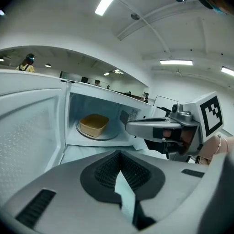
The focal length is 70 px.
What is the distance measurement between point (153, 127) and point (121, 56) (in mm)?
3411

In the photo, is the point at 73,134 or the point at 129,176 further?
the point at 73,134

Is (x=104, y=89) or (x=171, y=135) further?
(x=104, y=89)

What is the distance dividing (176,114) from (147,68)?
4.316 m

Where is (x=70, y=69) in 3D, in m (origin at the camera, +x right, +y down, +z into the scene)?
(-3.720, -3.775, 4.354)

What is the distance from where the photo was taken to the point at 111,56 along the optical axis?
2.185 metres

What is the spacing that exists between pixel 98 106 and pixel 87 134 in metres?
0.236

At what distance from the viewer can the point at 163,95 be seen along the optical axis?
10.223 feet

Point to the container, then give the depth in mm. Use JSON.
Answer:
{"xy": [94, 125], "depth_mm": 377}

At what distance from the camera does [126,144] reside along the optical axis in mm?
346

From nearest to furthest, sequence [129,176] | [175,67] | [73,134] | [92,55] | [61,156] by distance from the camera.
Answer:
[129,176], [61,156], [73,134], [92,55], [175,67]

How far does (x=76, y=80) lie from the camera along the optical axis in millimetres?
5247

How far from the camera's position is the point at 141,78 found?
325.2 centimetres

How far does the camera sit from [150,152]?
0.374 meters

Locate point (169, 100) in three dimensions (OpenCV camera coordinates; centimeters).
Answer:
(255.5, -81.8, 278.8)

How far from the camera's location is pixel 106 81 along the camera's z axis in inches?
223.19

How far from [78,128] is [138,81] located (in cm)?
392.4

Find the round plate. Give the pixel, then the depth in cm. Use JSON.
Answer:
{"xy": [106, 136], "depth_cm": 33.1}

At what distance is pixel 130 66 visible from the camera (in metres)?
2.717
